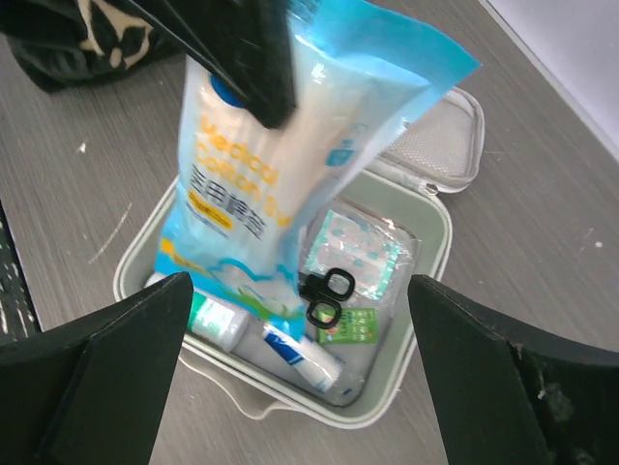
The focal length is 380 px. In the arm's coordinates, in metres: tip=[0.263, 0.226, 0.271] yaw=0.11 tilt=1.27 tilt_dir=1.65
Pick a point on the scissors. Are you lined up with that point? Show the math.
Scissors: at (314, 290)
Going straight down, the gripper lands at: (278, 346)
Offset right in the picture ≈ 0.034 m
Offset up in the picture ≈ 0.056 m
Picture right, in the arm's axes = (cos(yaw), sin(yaw)) = (cos(0.11), sin(0.11)) = (0.994, 0.110)
Picture up, in the arm's axes = (-sin(yaw), cos(yaw)) = (-0.110, 0.994)
Move = offset right × picture right + offset up × picture up = 0.034 × (0.994, 0.110) + 0.056 × (-0.110, 0.994) = (0.028, 0.059) m
Goal = tip + move = (0.263, 0.226) + (0.028, 0.059) = (0.291, 0.285) m
Length of the move = √(0.028² + 0.059²) = 0.065 m
Lined up (within 0.02 m)? 0.065 ≥ 0.02, so no
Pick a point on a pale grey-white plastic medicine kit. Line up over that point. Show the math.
Pale grey-white plastic medicine kit: at (435, 157)
Going straight down, the gripper lands at: (278, 346)
Offset right in the picture ≈ 0.148 m
Offset up in the picture ≈ 0.176 m
Picture right, in the arm's axes = (cos(yaw), sin(yaw)) = (cos(0.11), sin(0.11)) = (0.994, 0.110)
Picture up, in the arm's axes = (-sin(yaw), cos(yaw)) = (-0.110, 0.994)
Move = offset right × picture right + offset up × picture up = 0.148 × (0.994, 0.110) + 0.176 × (-0.110, 0.994) = (0.128, 0.191) m
Goal = tip + move = (0.263, 0.226) + (0.128, 0.191) = (0.391, 0.417) m
Length of the move = √(0.128² + 0.191²) = 0.230 m
Already lined up (within 0.02 m)? 0.230 ≥ 0.02, so no
